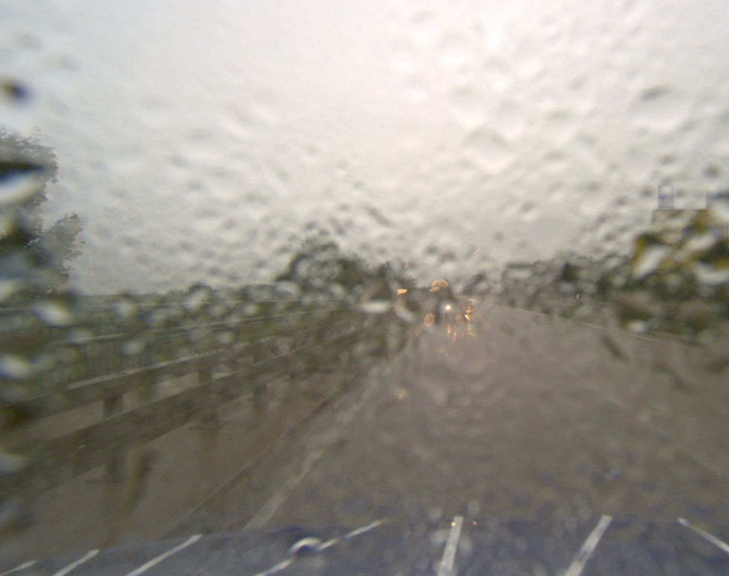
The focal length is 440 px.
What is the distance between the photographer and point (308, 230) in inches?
1246

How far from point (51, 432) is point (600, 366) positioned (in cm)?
885

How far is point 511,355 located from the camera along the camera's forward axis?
433 inches

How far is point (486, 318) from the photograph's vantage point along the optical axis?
2810 centimetres

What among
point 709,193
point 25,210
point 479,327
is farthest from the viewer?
point 479,327

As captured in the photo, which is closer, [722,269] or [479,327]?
[722,269]

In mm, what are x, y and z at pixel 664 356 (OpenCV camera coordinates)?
(7197, 1659, 9166)

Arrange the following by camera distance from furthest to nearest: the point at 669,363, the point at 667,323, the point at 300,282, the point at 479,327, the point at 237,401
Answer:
the point at 300,282
the point at 479,327
the point at 667,323
the point at 669,363
the point at 237,401

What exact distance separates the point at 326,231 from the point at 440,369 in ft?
77.2

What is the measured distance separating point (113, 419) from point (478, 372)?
665 centimetres

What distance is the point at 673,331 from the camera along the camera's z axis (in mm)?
12152

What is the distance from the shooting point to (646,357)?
30.3 ft

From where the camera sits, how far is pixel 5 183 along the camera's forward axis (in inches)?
487

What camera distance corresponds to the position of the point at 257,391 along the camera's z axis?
5.86 m

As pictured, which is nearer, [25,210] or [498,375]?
[498,375]

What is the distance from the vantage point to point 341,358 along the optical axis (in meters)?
10.3

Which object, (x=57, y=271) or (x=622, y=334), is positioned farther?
(x=622, y=334)

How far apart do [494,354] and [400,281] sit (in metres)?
60.8

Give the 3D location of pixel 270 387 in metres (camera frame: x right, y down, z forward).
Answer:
(-1.16, 1.34, 6.24)

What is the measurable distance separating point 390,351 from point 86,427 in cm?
924

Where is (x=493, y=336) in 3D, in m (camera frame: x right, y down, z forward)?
(5.12, 1.88, 16.39)

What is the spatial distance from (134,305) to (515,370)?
13.3 metres

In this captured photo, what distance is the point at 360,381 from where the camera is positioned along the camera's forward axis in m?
8.48
